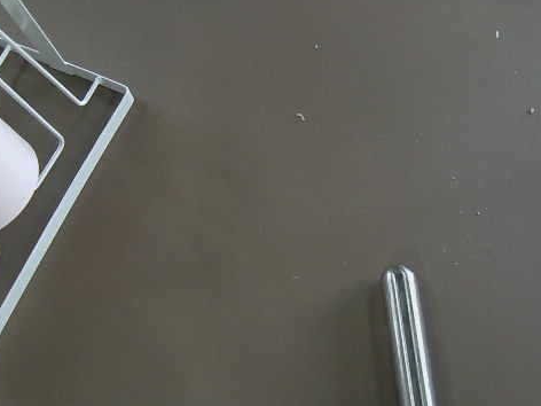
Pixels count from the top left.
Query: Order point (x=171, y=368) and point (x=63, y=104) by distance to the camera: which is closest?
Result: Point (x=171, y=368) is nearer the lens.
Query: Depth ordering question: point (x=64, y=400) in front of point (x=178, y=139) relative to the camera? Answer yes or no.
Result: Yes
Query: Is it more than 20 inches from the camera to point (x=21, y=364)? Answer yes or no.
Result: No
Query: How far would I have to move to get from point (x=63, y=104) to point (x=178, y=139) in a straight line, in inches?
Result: Around 3.7 inches, point to point.
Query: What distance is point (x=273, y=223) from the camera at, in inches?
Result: Looks like 15.0 inches.
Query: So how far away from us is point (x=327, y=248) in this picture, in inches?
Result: Approximately 14.7 inches.
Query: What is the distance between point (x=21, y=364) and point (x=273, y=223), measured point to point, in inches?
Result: It's about 7.5 inches.
